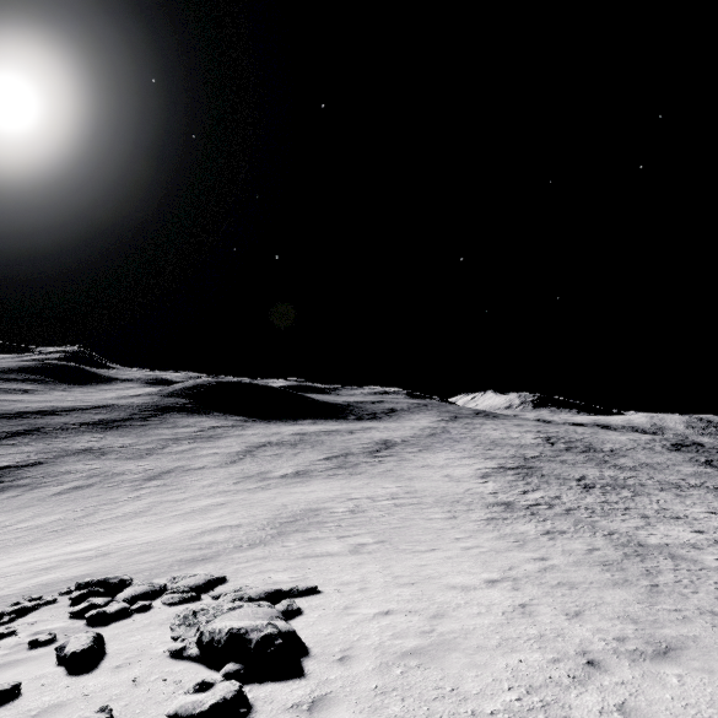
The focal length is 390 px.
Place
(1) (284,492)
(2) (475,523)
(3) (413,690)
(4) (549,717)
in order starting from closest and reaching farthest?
(4) (549,717), (3) (413,690), (2) (475,523), (1) (284,492)

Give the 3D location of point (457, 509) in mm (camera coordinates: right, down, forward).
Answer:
(6076, 9544, 23988)

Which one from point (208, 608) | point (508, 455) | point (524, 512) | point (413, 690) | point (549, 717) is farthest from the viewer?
point (508, 455)

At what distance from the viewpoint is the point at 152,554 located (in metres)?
17.5

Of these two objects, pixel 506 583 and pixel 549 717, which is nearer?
pixel 549 717

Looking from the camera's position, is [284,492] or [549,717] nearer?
[549,717]

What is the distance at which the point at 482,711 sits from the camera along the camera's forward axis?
5.11 meters

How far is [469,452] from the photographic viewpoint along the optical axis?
177 feet

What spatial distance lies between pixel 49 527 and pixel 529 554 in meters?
32.2

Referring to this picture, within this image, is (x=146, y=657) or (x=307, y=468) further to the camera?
(x=307, y=468)

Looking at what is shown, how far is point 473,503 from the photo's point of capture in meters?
26.0

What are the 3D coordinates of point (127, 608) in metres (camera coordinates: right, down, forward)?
(-6.10, 6.63, 10.01)

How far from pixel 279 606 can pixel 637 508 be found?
26815 millimetres

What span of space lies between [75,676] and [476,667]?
703 cm

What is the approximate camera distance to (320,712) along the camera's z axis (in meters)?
5.20

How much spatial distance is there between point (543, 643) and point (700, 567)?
31.7 ft

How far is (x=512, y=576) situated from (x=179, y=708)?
9571mm

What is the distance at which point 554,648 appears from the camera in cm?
687

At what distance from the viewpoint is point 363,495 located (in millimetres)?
29806

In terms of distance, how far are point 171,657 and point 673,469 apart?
59.5 m

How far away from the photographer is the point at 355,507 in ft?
83.9

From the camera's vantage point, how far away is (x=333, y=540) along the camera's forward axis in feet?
56.9

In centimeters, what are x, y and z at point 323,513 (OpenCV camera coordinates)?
(-222, 984, 2408)
